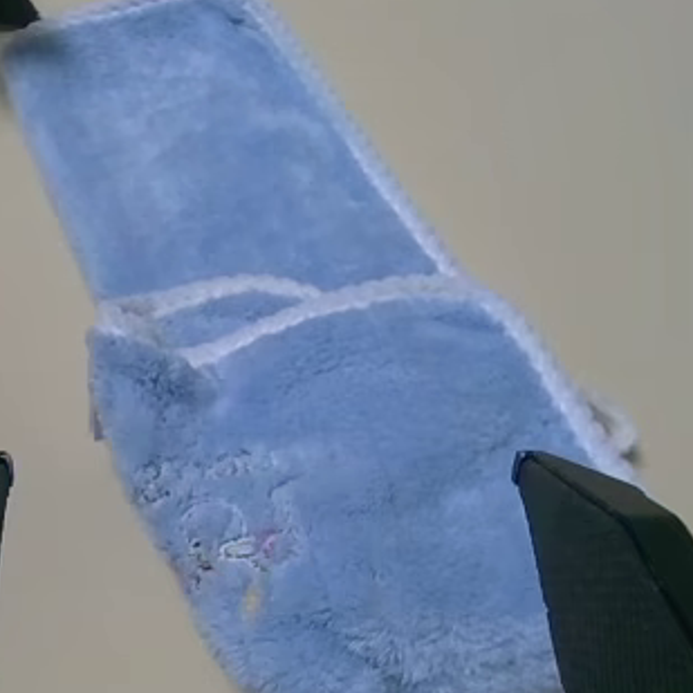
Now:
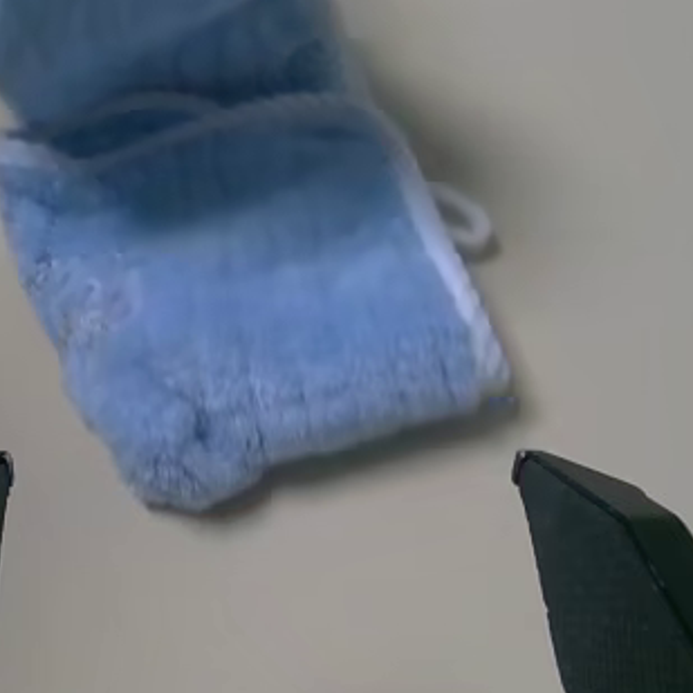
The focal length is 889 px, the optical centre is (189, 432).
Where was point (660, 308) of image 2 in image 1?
[596, 376]
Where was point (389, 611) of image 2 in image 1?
hidden
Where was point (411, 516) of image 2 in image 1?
hidden
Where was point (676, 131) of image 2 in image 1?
[621, 215]
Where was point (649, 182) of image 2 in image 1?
[594, 259]
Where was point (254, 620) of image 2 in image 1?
hidden
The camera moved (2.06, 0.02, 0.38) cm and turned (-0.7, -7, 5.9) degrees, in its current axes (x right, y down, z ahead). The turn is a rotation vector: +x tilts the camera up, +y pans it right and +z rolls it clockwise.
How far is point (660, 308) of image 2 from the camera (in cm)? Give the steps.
Match in image 1: (596, 376)
Lens distortion: small
With the camera's turn undone = (596, 376) rotated by (0.7, 7, -5.9) degrees = (727, 311)
Disparity in x = 727 - 660 = 67 px
Pixels from centre = 727 - 189 = 538 px
Depth = (focal length × move right - pixels from centre × move ahead) / disparity = (889 × 2.06 - 538 × 0.38) / 67 = (1831.34 - 204.44) / 67 = 1626.9 / 67 = 24.3 cm
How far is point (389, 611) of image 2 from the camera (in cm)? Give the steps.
Match in image 1: hidden, so can't triangulate
Estimated depth ≈ 24.5 cm
